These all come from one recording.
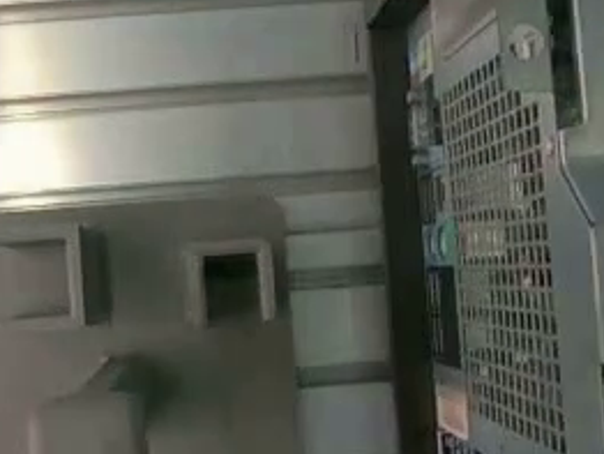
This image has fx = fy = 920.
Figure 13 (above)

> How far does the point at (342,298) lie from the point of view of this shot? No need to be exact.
It's about 378 mm away.
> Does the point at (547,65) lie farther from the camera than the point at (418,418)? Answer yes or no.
no
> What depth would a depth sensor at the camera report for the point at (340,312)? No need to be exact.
Its depth is about 378 mm.
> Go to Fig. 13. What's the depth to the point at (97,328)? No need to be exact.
Roughly 358 mm from the viewpoint.
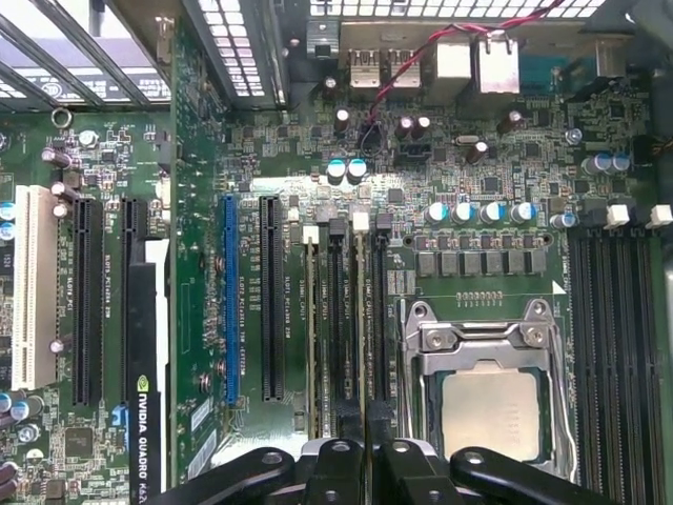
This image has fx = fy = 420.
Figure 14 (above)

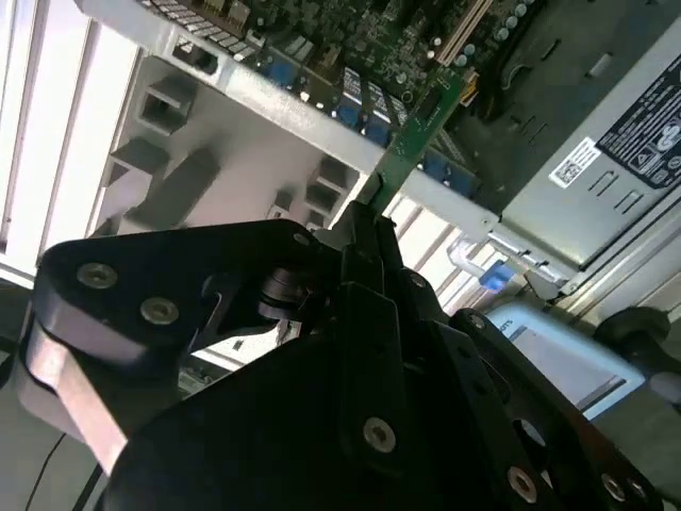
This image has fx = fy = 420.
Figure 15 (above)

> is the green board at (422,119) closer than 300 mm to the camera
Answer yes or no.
yes
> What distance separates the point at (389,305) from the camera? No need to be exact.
Looks like 99 mm.
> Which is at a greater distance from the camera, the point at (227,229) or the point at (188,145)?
The point at (188,145) is further away.
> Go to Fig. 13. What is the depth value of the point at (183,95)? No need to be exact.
Somewhere near 373 mm.
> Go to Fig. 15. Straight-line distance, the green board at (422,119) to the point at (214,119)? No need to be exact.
Estimated: 260 mm.
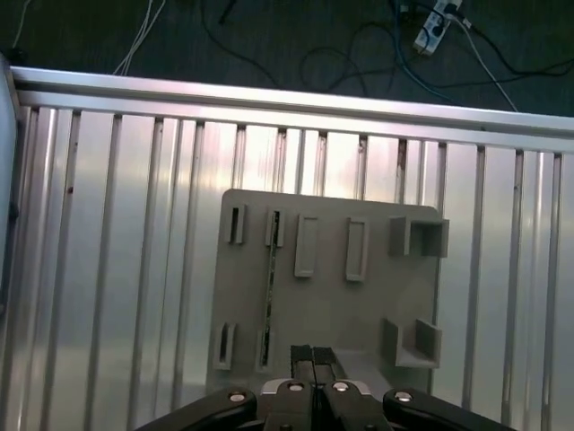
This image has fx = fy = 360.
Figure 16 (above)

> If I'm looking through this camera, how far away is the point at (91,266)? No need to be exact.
Roughly 333 mm from the viewpoint.
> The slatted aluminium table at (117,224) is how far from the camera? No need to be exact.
The slatted aluminium table at (117,224) sits about 336 mm away.
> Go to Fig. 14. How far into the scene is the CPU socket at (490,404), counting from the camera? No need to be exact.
Maybe 183 mm.
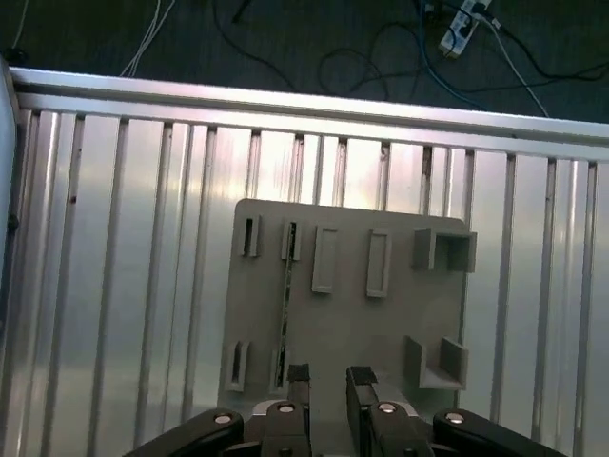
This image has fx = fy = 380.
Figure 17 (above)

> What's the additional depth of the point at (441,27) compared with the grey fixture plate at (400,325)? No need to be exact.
Just about 871 mm.
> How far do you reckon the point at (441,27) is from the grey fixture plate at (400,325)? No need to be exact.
1202 mm
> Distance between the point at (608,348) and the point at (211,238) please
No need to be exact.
378 mm or so.
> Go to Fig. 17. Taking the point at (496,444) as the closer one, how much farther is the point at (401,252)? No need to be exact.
Approximately 241 mm.
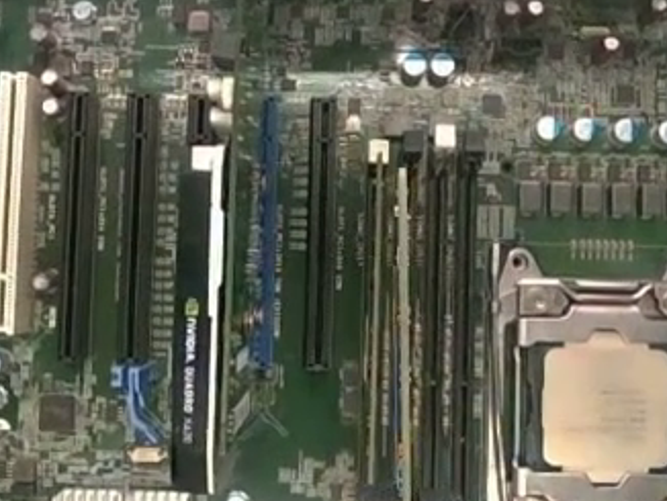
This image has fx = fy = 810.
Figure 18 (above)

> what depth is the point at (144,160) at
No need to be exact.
273 mm from the camera.
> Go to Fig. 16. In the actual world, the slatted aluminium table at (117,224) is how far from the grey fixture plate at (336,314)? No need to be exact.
About 224 mm apart.
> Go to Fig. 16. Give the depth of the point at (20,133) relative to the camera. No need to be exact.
Estimated at 334 mm.
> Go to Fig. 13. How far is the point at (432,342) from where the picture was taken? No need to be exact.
The point at (432,342) sits about 360 mm away.
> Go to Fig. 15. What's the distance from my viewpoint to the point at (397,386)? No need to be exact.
About 76 mm from the camera.
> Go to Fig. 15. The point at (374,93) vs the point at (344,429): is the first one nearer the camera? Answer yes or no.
no
